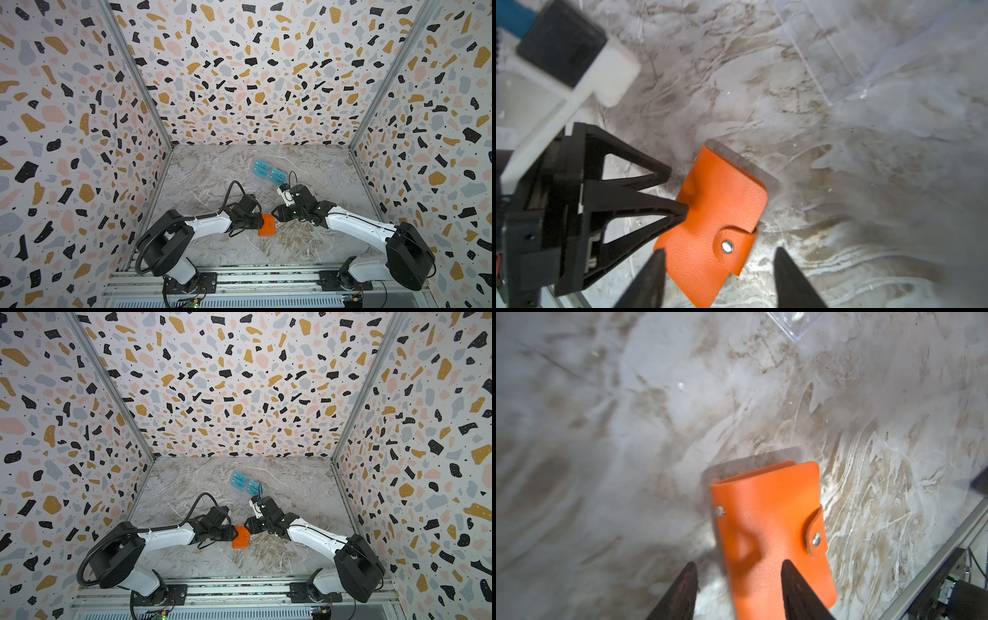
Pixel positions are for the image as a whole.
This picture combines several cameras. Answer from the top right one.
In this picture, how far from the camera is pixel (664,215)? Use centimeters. 15.4 cm
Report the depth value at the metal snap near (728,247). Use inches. 6.7 in
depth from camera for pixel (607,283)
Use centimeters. 23.1 cm
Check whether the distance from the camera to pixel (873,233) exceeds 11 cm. yes
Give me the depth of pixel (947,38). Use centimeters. 15.3 cm
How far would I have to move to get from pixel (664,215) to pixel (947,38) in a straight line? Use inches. 8.9 in
